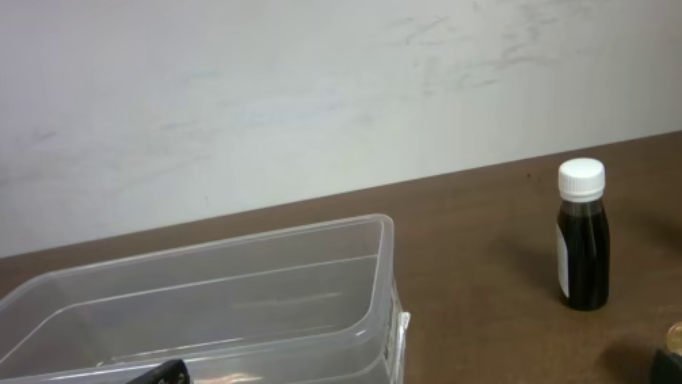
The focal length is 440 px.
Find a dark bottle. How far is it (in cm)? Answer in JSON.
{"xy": [583, 224], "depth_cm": 30.6}
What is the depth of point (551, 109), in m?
0.587
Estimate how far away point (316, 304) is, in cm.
37.2
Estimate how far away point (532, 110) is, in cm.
58.8
